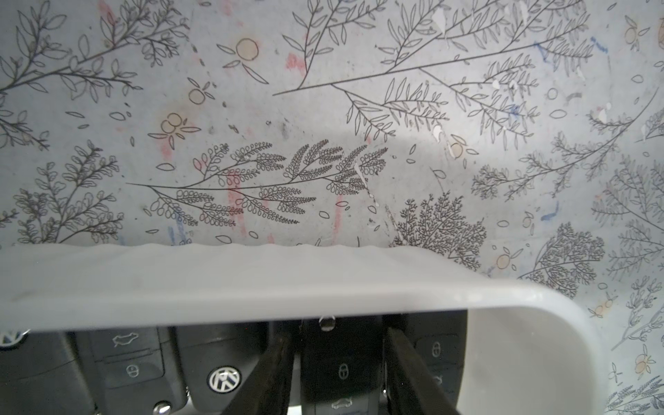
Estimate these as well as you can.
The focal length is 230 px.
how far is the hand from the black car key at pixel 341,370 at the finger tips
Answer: 1.0 centimetres
